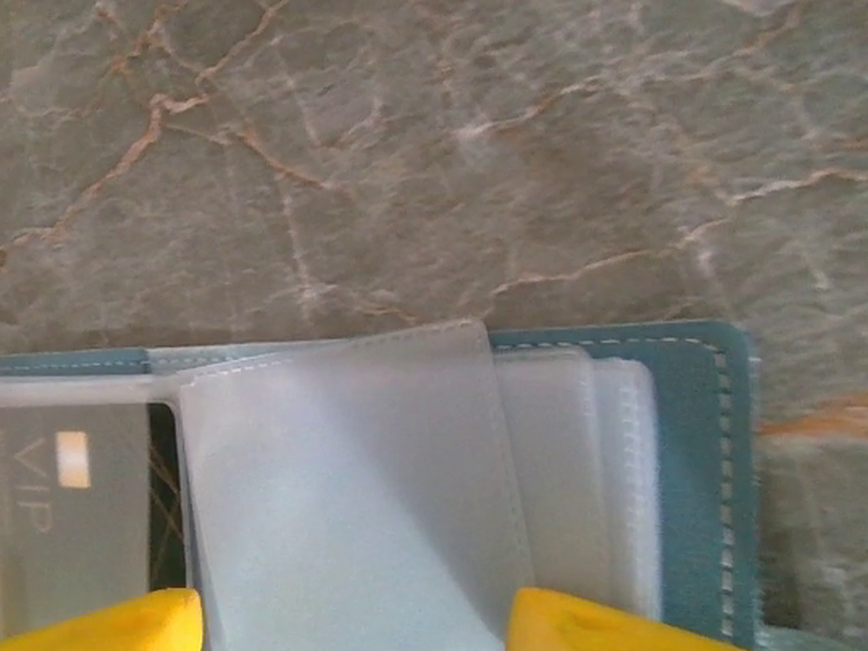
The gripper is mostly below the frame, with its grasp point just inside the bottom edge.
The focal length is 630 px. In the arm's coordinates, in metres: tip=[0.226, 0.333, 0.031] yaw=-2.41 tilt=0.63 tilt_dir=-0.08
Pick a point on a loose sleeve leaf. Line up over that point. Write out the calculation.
Loose sleeve leaf: pixel (351, 517)
Going straight down, the gripper lands at: (365, 615)
Offset right in the image: about -0.002 m
Offset up in the image: about 0.015 m
Image right, in the arm's axes = (cos(yaw), sin(yaw)) = (cos(-2.41), sin(-2.41)) = (-0.744, -0.668)
Image up, in the arm's axes = (-sin(yaw), cos(yaw)) = (0.668, -0.744)
Move = offset right * image right + offset up * image up = -0.002 * (-0.744, -0.668) + 0.015 * (0.668, -0.744) = (0.012, -0.010) m
Target = tip + move = (0.226, 0.333) + (0.012, -0.010) = (0.238, 0.323) m
Distance to move = sqrt(0.012^2 + (-0.010)^2) = 0.016 m
Already lined up (within 0.02 m)? 0.016 < 0.02, so yes
